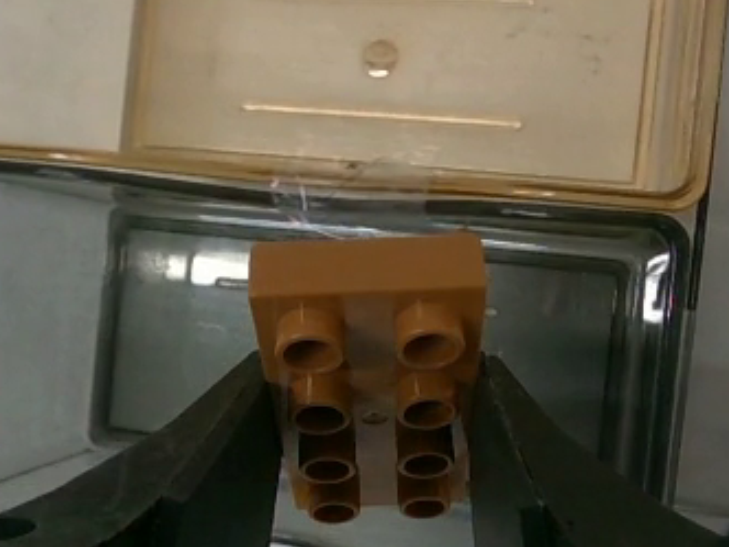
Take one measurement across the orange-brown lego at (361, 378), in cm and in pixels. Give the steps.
True size ~ 3.0 cm
Endpoints: (275, 383), (475, 373)
Size in the image = sqrt((475 - 275)**2 + (383 - 373)**2) = 200 px
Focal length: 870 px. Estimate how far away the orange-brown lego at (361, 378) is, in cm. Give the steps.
Distance = focal length * true size / size in the image = 870 * 3.0 / 200 = 13.1 cm
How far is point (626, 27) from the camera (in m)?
0.218
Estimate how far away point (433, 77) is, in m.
0.228
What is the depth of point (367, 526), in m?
0.190
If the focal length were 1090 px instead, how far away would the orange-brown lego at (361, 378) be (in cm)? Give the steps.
Distance = focal length * true size / size in the image = 1090 * 3.0 / 200 = 16.4 cm
